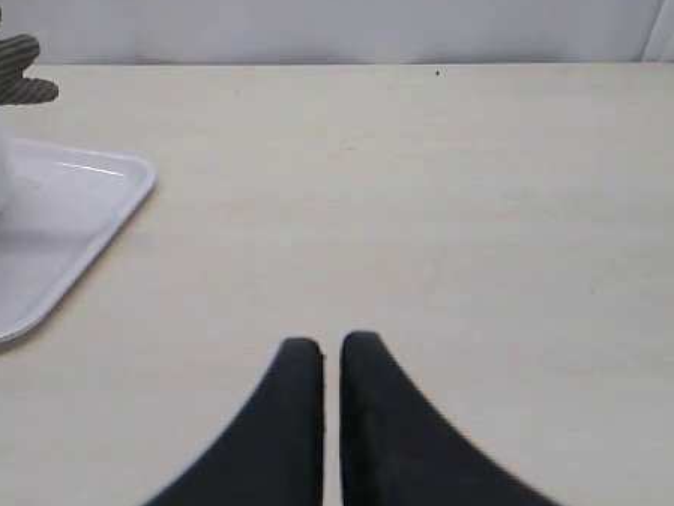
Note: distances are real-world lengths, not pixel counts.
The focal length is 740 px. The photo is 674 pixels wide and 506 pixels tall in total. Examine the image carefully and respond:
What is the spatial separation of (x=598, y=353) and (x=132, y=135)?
0.37 m

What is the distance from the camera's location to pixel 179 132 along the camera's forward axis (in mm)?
575

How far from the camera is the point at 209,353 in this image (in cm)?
38.5

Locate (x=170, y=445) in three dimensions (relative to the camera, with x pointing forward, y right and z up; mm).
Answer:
(338, -76, -87)

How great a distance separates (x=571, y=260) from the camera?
46.6cm

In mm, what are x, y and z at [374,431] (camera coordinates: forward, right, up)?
(86, 4, -20)

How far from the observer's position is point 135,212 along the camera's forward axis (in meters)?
0.48

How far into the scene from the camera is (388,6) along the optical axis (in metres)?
0.68

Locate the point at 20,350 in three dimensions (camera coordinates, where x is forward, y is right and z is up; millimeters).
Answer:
(379, -163, -50)

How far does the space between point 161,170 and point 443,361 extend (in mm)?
256

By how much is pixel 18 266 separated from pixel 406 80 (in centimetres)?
39.0

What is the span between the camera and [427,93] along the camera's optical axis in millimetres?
656

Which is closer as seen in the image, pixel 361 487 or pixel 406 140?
pixel 361 487

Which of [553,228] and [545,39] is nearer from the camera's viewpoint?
[553,228]

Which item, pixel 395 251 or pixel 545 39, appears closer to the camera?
pixel 395 251

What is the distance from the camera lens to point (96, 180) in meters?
0.51

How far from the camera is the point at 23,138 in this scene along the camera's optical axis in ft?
1.81

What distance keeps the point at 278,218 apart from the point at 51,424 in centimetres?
19.9

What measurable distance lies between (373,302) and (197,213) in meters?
0.14

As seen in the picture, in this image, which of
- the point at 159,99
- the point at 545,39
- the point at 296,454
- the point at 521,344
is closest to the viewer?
the point at 296,454

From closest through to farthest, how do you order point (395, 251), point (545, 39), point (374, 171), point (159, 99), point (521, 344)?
point (521, 344), point (395, 251), point (374, 171), point (159, 99), point (545, 39)

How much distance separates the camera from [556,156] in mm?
573

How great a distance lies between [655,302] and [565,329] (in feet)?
0.21
